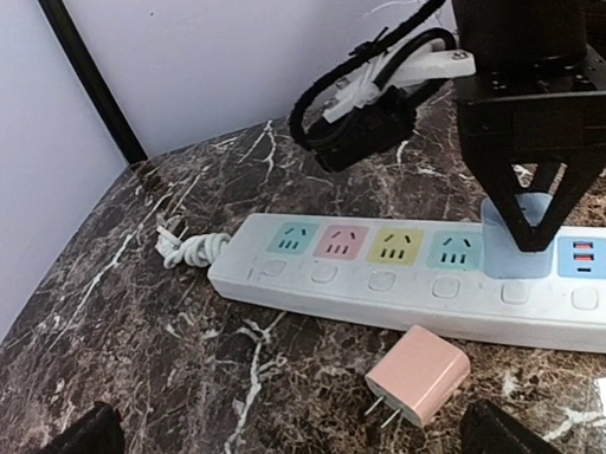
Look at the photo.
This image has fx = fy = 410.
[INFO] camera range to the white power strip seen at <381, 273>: 254 millimeters.
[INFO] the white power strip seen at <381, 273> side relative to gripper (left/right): Right.
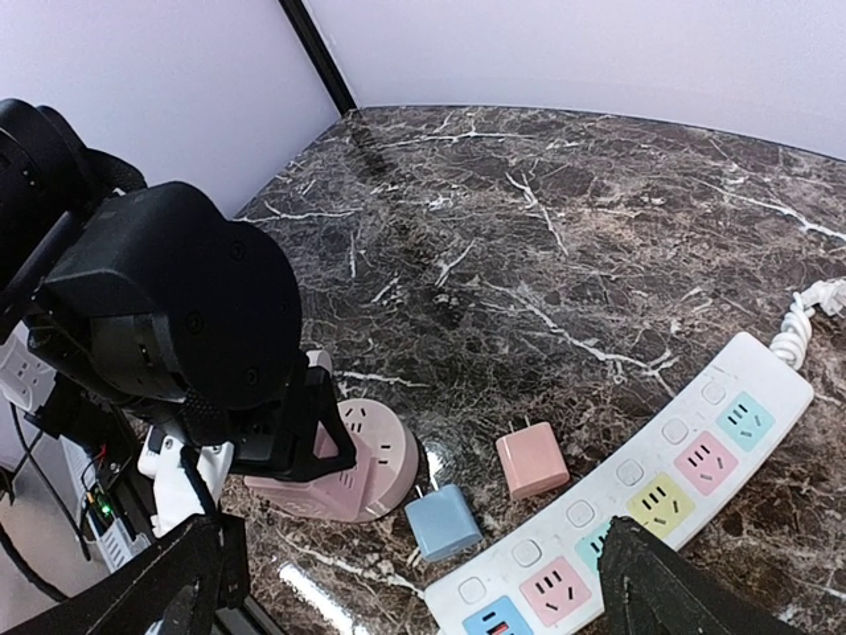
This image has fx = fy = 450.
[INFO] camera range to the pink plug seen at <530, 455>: 296 millimeters.
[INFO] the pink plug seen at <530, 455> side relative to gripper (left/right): Right.
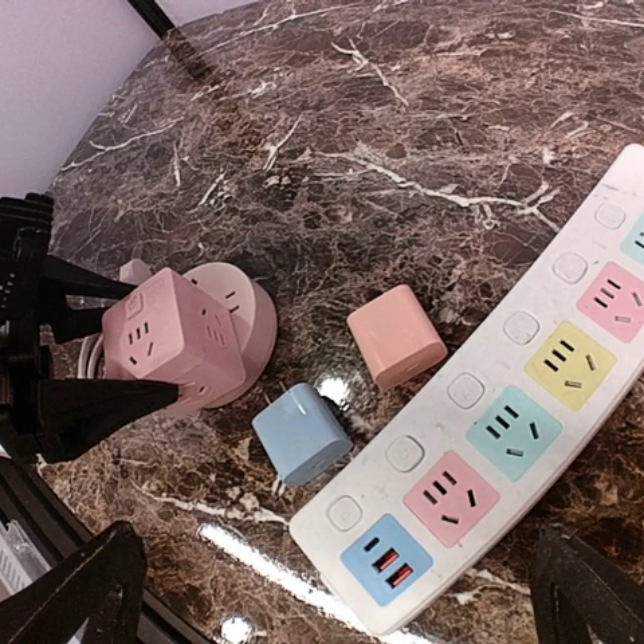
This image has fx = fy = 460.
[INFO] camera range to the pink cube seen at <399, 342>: 242 millimeters.
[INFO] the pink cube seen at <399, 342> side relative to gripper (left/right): Right.
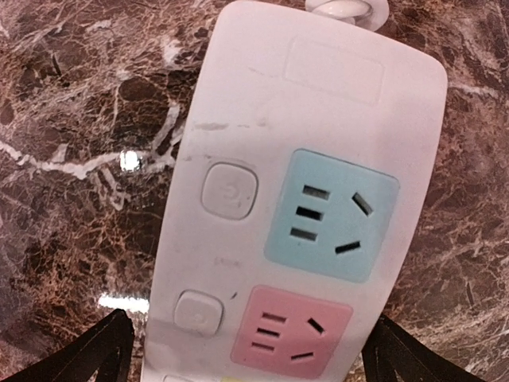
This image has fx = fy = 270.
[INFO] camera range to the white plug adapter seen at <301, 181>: 74 millimeters.
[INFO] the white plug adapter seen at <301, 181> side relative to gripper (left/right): Right.
